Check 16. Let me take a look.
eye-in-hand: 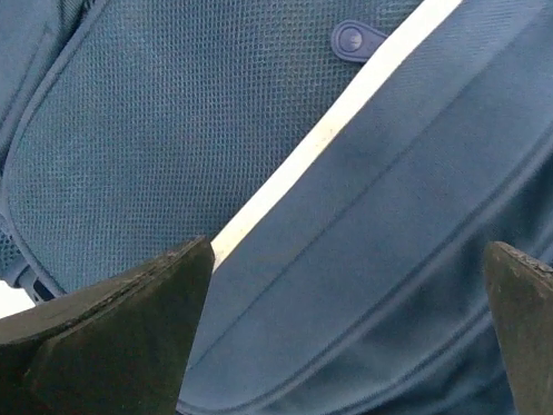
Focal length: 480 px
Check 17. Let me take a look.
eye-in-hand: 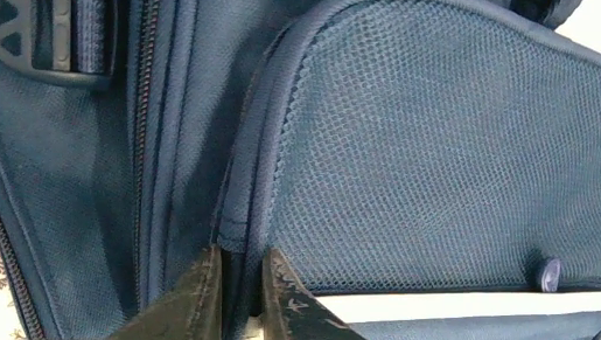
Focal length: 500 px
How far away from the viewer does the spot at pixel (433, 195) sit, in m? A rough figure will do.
0.17 meters
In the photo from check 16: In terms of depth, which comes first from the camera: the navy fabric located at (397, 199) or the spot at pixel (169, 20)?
the navy fabric located at (397, 199)
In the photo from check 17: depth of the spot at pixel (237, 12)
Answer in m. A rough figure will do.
0.13 meters
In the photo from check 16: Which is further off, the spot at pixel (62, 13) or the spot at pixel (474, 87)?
the spot at pixel (62, 13)
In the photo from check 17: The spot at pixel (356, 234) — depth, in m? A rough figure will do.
0.16 meters
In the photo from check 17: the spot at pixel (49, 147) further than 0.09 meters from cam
yes
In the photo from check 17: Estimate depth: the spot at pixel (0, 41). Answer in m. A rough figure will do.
0.12 meters
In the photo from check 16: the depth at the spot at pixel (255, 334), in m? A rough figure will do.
0.19 meters
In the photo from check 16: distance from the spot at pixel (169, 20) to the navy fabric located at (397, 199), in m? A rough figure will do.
0.11 meters
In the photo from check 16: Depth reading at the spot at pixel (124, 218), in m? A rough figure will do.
0.21 meters
